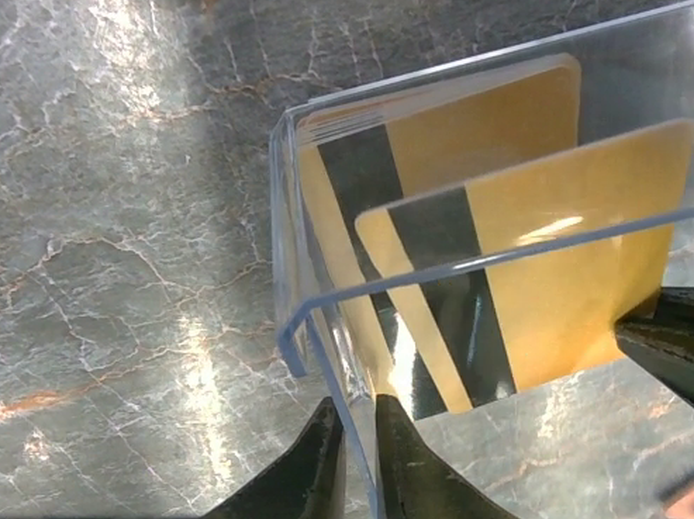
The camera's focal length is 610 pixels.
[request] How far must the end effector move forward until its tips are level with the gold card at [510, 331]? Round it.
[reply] About 0.01 m
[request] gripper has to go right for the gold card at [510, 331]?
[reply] Yes
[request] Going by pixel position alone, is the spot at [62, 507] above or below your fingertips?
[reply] Below
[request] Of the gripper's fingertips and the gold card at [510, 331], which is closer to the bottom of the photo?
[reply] The gripper's fingertips
